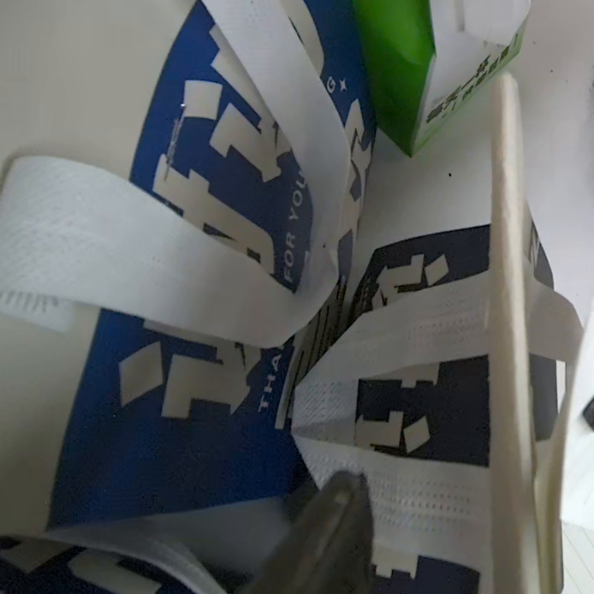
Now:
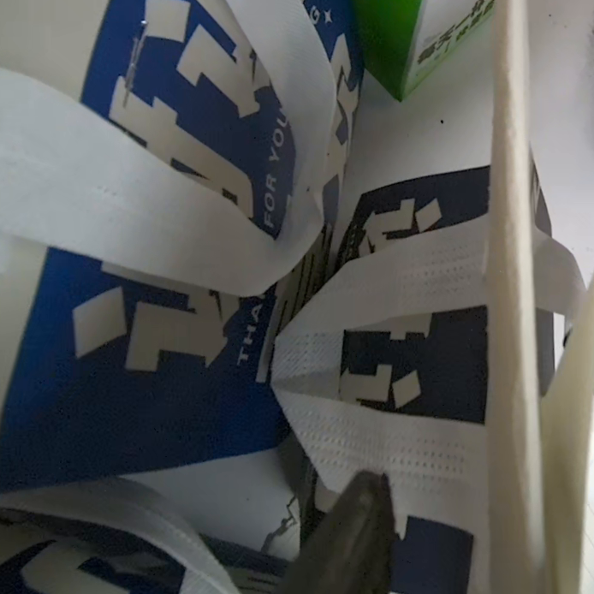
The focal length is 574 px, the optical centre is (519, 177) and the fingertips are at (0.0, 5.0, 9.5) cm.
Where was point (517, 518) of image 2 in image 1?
[511, 543]
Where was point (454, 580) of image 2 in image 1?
out of view
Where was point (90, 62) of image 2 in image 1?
[138, 144]
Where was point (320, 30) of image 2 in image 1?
[336, 98]
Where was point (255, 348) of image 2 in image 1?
[274, 396]
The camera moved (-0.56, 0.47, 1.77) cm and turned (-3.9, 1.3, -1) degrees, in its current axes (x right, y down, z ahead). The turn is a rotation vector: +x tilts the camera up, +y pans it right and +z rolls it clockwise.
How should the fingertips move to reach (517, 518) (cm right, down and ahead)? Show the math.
Match in image 1: (511, 543)
Lens distortion: small
With the camera's turn undone = (511, 543) rotated by (3.9, -1.3, 1) degrees = (493, 490)
Shift in y = 490 - 518 = -28 px
Pixels from centre = 490 - 177 = 313 px
Depth = (focal length · move down - pixels from centre · move ahead) / shift = (574 · 0.47 - 313 · 1.77) / (-28) = (269.78 - 554.01) / (-28) = -284.23 / (-28) = 10.2 cm
Right of the camera ≈ 0.0 cm
Down from the camera ≈ 5.7 cm
Offset = (right, down, depth) - fingertips = (0.0, 5.7, 10.2) - (0.0, 5.0, 9.5) = (0.0, 0.7, 0.7) cm
Would closing now pinch that exact spot? yes
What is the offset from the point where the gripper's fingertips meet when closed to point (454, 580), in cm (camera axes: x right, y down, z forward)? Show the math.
Match in image 1: out of view, so can't triangulate
Depth ≈ 15.7 cm
Right of the camera ≈ -1.8 cm
Down from the camera ≈ 10.3 cm
Offset = (right, down, depth) - fingertips = (-1.8, 10.3, 15.7) - (0.0, 5.0, 9.5) = (-1.8, 5.3, 6.2) cm
Would closing now pinch that exact spot? no
